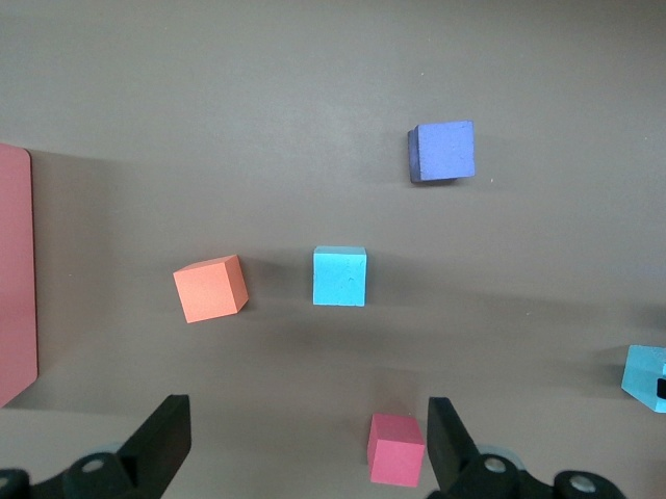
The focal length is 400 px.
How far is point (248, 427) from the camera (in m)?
0.543
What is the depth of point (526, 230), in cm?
50.2
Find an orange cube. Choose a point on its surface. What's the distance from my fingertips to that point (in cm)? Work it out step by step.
Where the fingertips would meet: pixel (310, 406), depth ≈ 16.4 cm
Orange cube: pixel (211, 289), depth ≈ 44.7 cm
Ahead = object depth - fingertip depth = 44.7 - 16.4 = 28.3 cm
Right of the fingertips ≈ -12.8 cm
Down from the fingertips ≈ -2.3 cm
Distance = sqrt(ahead^2 + right^2 + down^2) = sqrt(28.3^2 + (-12.8)^2 + (-2.3)^2) = 31.1 cm
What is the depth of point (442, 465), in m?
0.133
